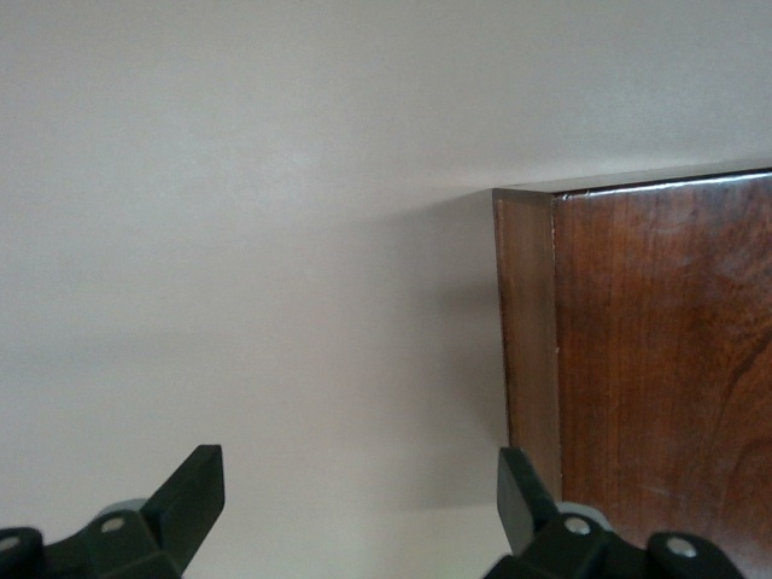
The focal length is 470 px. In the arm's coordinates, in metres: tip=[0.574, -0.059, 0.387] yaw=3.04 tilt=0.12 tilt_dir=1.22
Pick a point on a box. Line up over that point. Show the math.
Box: at (651, 363)
Spot straight below the gripper: (390, 280)
Error right in the picture ≈ 0.199 m
Error up in the picture ≈ -0.028 m
Picture right, in the arm's axes = (cos(yaw), sin(yaw)) = (cos(3.04), sin(3.04)) = (-0.995, 0.101)
Picture up, in the arm's axes = (-sin(yaw), cos(yaw)) = (-0.101, -0.995)
Move = error right × picture right + error up × picture up = 0.199 × (-0.995, 0.101) + (-0.028) × (-0.101, -0.995) = (-0.195, 0.048) m
Target = tip + move = (0.574, -0.059) + (-0.195, 0.048) = (0.379, -0.011) m
Distance to move = √((-0.195)² + 0.048²) = 0.201 m
Lined up before the move (within 0.02 m)? 0.201 ≥ 0.02, so no
